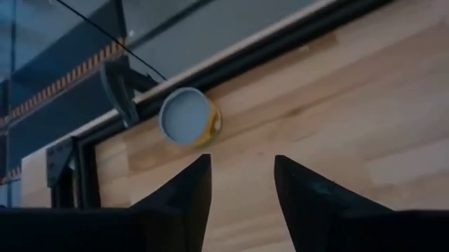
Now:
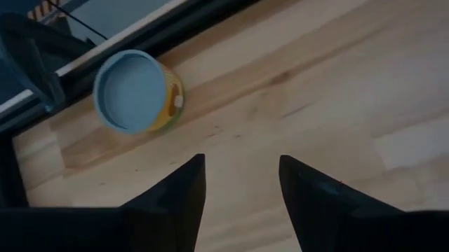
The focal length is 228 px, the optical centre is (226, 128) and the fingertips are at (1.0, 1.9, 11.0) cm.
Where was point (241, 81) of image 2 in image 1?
[264, 113]
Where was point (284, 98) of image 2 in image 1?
[296, 126]
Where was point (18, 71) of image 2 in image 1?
[113, 98]
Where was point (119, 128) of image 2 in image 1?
[173, 141]
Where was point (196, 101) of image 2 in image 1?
[230, 125]
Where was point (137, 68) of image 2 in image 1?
[191, 100]
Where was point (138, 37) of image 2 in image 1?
[193, 79]
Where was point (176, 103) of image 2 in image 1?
[215, 126]
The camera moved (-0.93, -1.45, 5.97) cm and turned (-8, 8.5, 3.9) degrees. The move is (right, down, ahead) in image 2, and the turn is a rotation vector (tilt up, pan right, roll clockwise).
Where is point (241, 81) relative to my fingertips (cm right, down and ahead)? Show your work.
In image 1: (264, 113)
Lens distortion: small
With the camera's turn undone = (264, 113) rotated by (8, -8.5, -3.9) degrees = (228, 79)
Disparity in x = 228 - 241 = -13 px
Pixels from centre = 228 - 226 = 2 px
Depth = (focal length * move right - pixels from centre * move ahead) / disparity = (228 * (-0.93) - 2 * 5.97) / (-13) = (-212.04 - 11.94) / (-13) = -223.98 / (-13) = 17.2 cm
Right of the camera = (x - centre x) * depth / focal length = (241 - 226) * 17.2 / 228 = 1.1 cm
Down from the camera = (y - centre y) * depth / focal length = (81 - 128) * 17.2 / 228 = -3.5 cm
Offset = (right, down, depth) - fingertips = (1.1, -3.5, 17.2) - (1.0, 1.9, 11.0) = (0.1, -5.4, 6.2) cm
If I closed now, would that point be between the fingertips? no
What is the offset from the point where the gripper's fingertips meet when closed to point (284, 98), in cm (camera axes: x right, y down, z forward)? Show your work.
In image 1: (296, 126)
Lens distortion: small
With the camera's turn undone = (296, 126) rotated by (8, -8.5, -3.9) degrees = (260, 91)
Disparity in x = 260 - 284 = -24 px
Pixels from centre = 260 - 226 = 34 px
Depth = (focal length * move right - pixels from centre * move ahead) / disparity = (228 * (-0.93) - 34 * 5.97) / (-24) = (-212.04 - 202.98) / (-24) = -415.02 / (-24) = 17.3 cm
Right of the camera = (x - centre x) * depth / focal length = (284 - 226) * 17.3 / 228 = 4.4 cm
Down from the camera = (y - centre y) * depth / focal length = (98 - 128) * 17.3 / 228 = -2.3 cm
Offset = (right, down, depth) - fingertips = (4.4, -2.3, 17.3) - (1.0, 1.9, 11.0) = (3.4, -4.2, 6.3) cm
If I closed now, would that point be between the fingertips? no
